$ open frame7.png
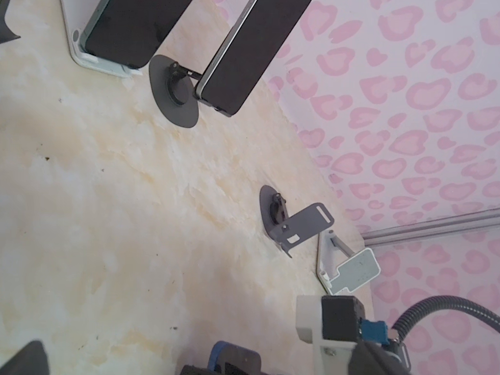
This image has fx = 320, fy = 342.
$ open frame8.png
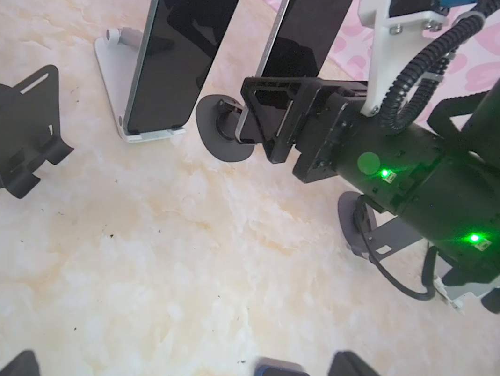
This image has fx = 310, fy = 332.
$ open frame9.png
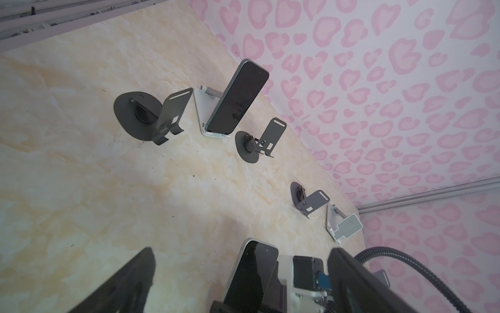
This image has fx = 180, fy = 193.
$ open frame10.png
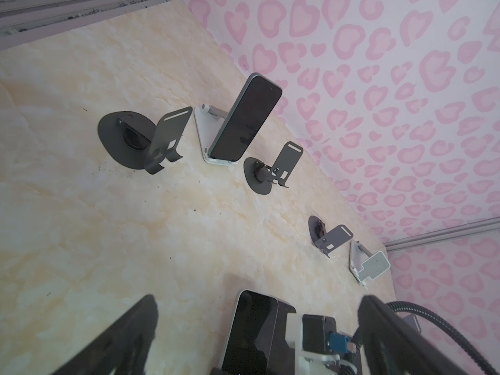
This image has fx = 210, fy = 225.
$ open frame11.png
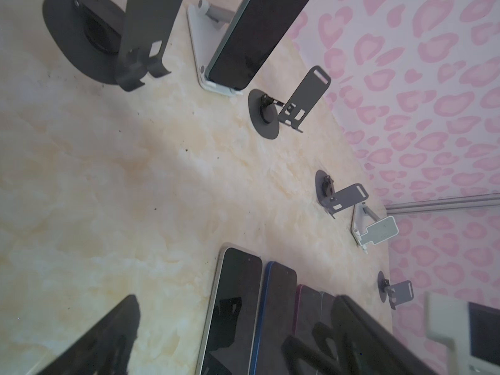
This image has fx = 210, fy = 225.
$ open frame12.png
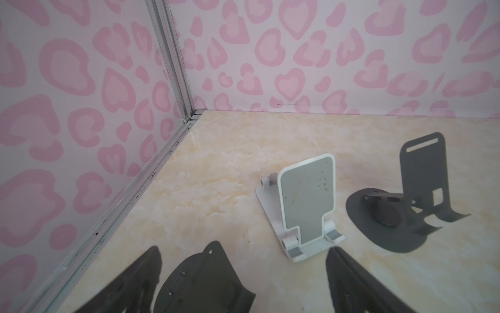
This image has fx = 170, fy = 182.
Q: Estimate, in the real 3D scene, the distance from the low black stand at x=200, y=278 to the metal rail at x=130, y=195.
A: My estimate is 269mm.
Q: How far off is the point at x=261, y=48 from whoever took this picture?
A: The camera is 407mm from the point at x=261, y=48.
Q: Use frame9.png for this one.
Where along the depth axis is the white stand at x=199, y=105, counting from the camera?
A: The depth is 380mm.
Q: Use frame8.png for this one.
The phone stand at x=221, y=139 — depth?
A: 369mm.
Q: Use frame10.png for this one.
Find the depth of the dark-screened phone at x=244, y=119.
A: 335mm, roughly.
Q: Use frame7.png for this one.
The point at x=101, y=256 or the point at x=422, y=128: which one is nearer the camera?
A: The point at x=101, y=256.
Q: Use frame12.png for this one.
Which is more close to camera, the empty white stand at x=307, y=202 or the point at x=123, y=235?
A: Should be the empty white stand at x=307, y=202.
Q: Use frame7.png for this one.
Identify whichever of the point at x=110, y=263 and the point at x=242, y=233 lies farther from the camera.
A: The point at x=242, y=233, it's more distant.
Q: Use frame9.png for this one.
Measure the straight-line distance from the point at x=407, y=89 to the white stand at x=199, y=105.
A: roughly 636mm
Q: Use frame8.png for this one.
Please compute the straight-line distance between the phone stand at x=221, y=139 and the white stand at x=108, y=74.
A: It comes to 141mm.
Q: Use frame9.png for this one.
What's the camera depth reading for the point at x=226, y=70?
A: It's roughly 521mm from the lens.
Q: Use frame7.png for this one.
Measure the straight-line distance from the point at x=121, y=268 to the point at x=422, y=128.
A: Around 699mm, point to point.
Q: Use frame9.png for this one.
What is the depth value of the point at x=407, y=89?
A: Roughly 584mm.
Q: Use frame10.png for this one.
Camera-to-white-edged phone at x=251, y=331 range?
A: Around 307mm.
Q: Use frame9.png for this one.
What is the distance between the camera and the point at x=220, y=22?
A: Roughly 552mm.
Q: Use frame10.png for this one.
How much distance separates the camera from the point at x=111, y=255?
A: The camera is 233mm from the point at x=111, y=255.
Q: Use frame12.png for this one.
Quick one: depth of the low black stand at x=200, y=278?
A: About 119mm from the camera.
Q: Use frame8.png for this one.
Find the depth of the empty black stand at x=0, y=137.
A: About 163mm from the camera.
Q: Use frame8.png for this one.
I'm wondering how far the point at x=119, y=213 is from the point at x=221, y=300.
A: I'd say 129mm.
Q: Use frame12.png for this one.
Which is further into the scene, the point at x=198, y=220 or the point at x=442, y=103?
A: That's the point at x=442, y=103.
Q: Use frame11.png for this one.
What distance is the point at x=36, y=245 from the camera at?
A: It's 136mm away.
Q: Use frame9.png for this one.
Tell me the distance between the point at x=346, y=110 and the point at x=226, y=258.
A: Straight line: 609mm.
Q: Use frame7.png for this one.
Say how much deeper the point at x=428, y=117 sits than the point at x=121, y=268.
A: Looks like 479mm.
